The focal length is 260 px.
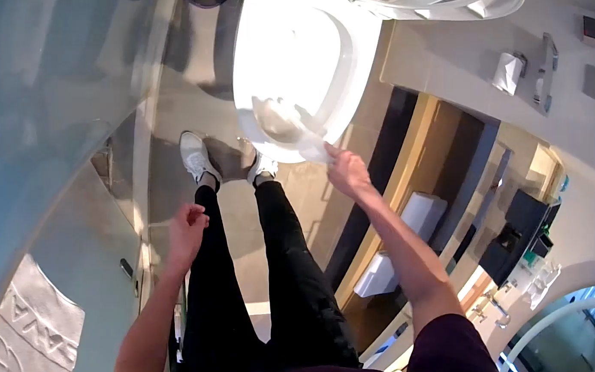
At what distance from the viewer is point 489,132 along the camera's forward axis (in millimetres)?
1092

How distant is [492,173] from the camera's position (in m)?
0.626

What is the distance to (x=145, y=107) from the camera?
2.606 ft

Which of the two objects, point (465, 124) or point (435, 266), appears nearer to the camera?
point (435, 266)

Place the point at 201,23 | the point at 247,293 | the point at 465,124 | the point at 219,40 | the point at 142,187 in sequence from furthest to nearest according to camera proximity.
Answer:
the point at 247,293 → the point at 465,124 → the point at 142,187 → the point at 219,40 → the point at 201,23

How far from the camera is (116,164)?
870 mm

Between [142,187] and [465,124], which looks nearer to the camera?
[142,187]

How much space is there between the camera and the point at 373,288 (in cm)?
123.1

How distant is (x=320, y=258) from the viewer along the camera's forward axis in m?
1.534

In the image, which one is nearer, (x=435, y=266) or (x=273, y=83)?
(x=435, y=266)

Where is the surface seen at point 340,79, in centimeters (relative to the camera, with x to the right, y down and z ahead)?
(12.7, -30.0, 69.7)

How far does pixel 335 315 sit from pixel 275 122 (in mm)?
514

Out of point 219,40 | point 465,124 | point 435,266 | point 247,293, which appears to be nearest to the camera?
point 435,266

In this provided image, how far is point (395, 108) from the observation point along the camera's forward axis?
1189 mm

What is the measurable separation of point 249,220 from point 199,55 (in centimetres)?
79.7

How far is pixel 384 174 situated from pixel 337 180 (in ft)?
2.790

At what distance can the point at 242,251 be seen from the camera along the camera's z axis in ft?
4.323

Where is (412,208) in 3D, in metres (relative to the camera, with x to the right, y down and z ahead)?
(0.516, 0.103, 1.098)

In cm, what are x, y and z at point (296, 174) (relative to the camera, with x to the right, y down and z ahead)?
(-0.2, -5.0, 118.2)

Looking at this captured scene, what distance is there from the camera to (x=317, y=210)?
134.3 cm

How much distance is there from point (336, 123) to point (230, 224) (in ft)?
2.621

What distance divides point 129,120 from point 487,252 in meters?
1.282

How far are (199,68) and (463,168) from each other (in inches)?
51.99
